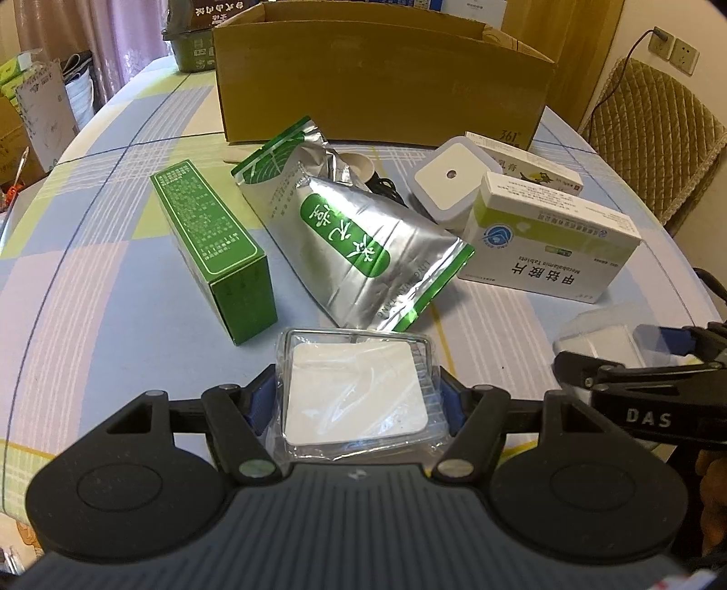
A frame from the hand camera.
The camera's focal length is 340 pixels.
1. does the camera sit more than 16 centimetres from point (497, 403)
Nope.
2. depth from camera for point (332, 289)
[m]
0.184 metres.
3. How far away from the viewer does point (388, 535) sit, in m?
0.043 metres.
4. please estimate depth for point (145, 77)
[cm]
46.2 centimetres.
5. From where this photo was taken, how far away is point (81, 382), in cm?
15.0 centimetres.
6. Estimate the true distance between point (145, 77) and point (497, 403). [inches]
28.9 inches.
